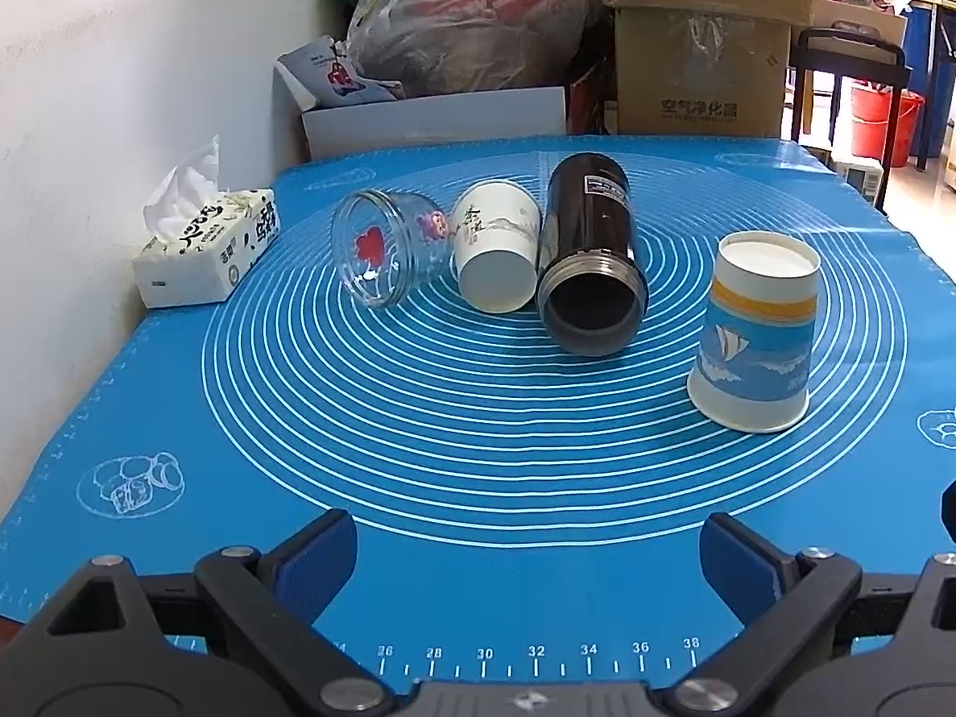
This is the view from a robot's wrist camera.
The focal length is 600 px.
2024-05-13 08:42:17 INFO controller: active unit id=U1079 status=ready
**Say which is more distant from the camera: the black flask at (590,254) or the tissue box at (206,246).**
Of the black flask at (590,254) and the tissue box at (206,246), the more distant from the viewpoint is the tissue box.

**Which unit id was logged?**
The logged unit id is U1079.

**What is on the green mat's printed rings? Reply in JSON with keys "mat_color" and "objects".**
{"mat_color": "blue, not green", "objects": ["clear jar", "two paper cups", "black flask"]}

**Test: the white paper cup at (496,246) width greater than 11 cm? (Y/N)**
N

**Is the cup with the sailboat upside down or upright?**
Upside down

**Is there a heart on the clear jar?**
Yes, a red one

